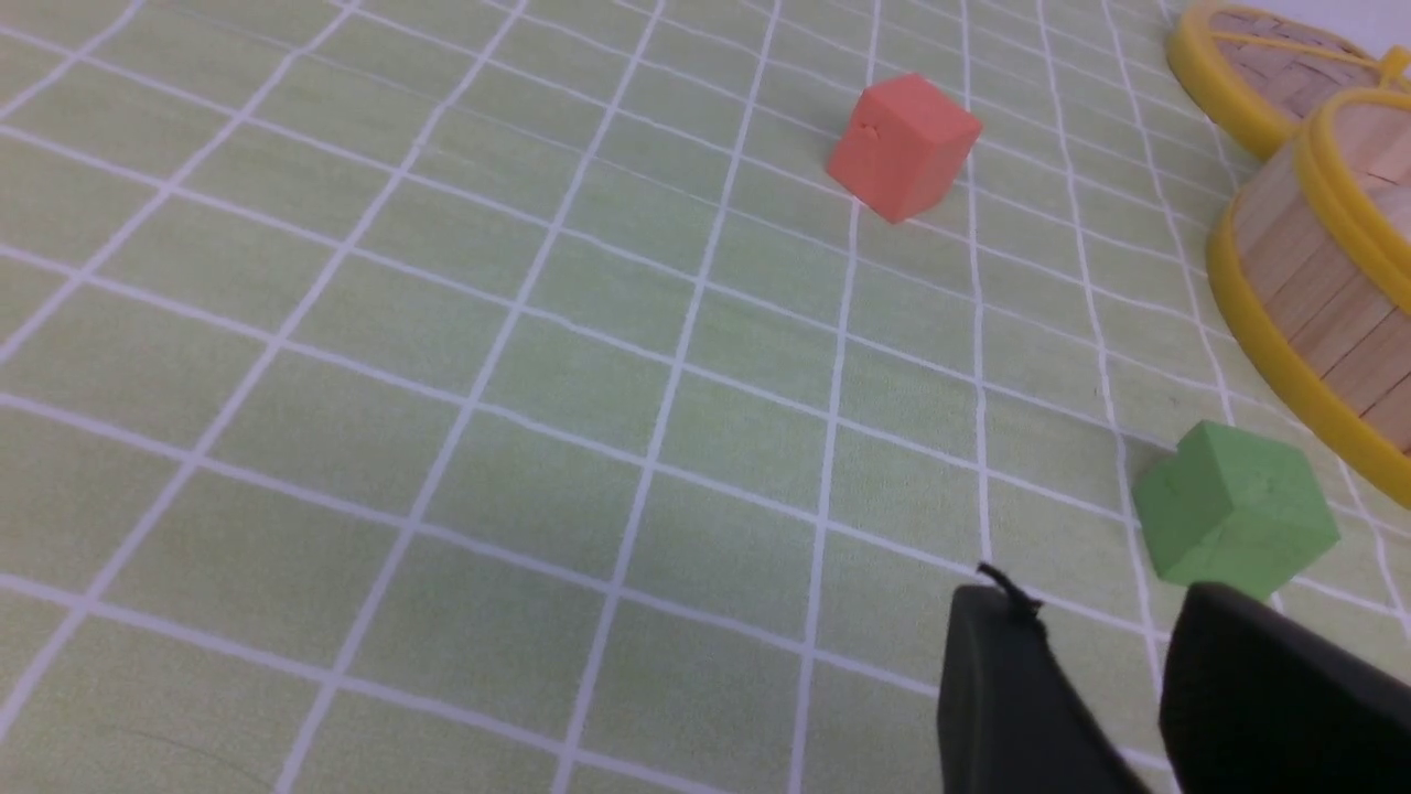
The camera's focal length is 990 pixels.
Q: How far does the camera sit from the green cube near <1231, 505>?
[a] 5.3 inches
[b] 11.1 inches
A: b
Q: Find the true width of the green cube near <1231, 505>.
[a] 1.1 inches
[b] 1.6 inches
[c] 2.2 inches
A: c
